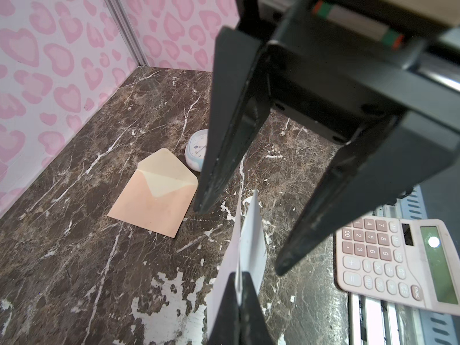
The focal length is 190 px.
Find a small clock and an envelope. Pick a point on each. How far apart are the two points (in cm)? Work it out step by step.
Small clock: pixel (197, 146), depth ≈ 43.9 cm
Envelope: pixel (152, 203), depth ≈ 40.5 cm
Difference in the image plane ≈ 14.2 cm
Depth difference = 43.9 − 40.5 = 3.4 cm
Total distance = √(difference in the image plane² + depth difference²) = √(14.2² + 3.4²) = 14.6 cm
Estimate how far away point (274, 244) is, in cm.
34.2
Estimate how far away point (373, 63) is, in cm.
6.0
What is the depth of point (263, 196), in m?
0.393
